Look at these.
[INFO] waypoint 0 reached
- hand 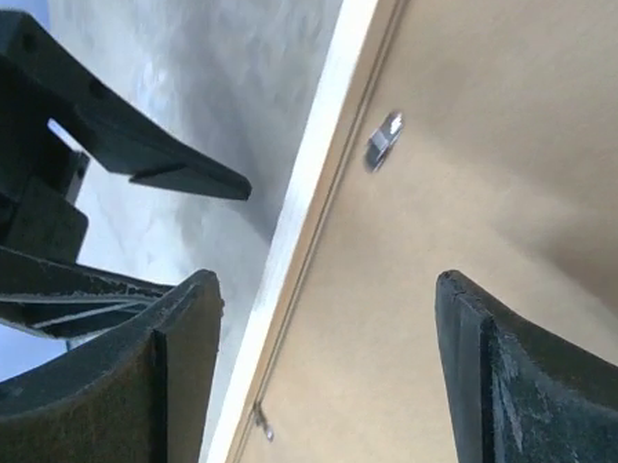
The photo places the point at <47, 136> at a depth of 0.267 m.
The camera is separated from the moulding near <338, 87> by 0.217 m.
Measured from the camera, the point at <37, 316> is 0.251 m away.
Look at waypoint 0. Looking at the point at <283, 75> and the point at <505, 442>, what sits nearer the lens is the point at <505, 442>.
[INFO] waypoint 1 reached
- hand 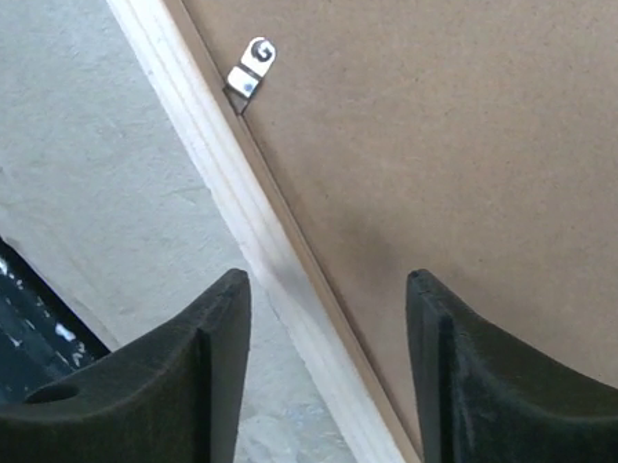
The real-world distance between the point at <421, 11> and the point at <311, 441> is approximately 0.144 m.
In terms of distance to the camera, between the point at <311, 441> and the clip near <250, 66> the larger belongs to the point at <311, 441>.
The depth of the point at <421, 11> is 0.145 m.
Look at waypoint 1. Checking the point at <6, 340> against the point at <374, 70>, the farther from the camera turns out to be the point at <6, 340>.
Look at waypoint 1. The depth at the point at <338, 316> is 0.174 m.
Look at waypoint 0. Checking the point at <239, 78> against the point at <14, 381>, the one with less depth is the point at <14, 381>.
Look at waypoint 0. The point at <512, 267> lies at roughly 0.174 m from the camera.
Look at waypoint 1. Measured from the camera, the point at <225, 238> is 0.189 m away.
